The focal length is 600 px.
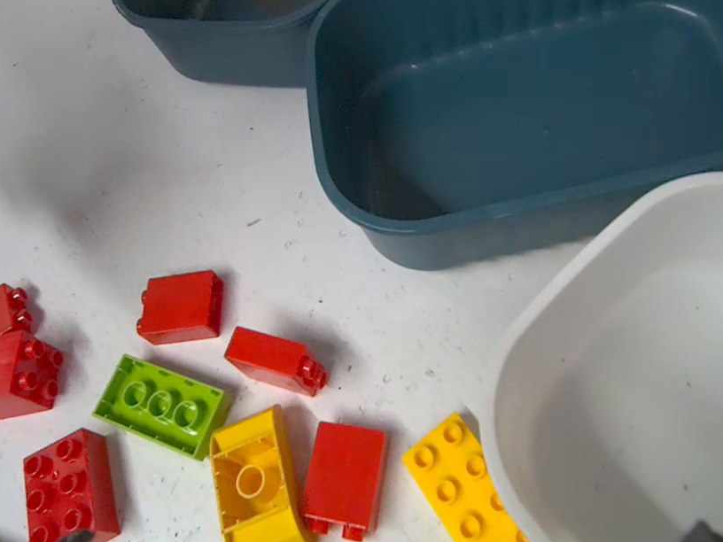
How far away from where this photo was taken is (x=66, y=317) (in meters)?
0.363

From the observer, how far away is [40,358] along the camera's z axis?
335mm

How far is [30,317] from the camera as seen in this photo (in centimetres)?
36.2

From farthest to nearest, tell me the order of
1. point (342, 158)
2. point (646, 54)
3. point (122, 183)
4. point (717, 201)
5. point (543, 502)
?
point (122, 183), point (646, 54), point (342, 158), point (543, 502), point (717, 201)

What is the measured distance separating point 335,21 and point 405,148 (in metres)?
0.078

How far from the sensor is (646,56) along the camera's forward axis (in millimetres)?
335

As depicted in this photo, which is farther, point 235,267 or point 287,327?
point 235,267

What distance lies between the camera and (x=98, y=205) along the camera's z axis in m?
0.393

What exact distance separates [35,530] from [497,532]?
20.6 cm

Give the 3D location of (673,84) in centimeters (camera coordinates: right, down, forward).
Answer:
(17.8, -10.0, 32.3)

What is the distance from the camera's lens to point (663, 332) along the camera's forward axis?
0.272 meters

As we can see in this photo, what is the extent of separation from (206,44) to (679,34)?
0.283m

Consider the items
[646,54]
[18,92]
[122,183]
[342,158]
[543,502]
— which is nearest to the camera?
[543,502]

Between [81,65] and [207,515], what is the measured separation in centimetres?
33.4

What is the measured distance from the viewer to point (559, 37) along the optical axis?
1.162 feet

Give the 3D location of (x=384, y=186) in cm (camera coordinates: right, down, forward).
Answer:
(1.4, -4.7, 34.2)

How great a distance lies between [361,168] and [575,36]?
154 mm

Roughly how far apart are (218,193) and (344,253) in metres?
0.096

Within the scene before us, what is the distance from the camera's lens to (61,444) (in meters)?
0.304

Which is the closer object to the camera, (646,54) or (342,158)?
(342,158)

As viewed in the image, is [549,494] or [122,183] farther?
[122,183]

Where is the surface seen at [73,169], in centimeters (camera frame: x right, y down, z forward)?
(-19.4, -6.6, 41.3)

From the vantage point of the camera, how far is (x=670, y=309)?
27.5 centimetres
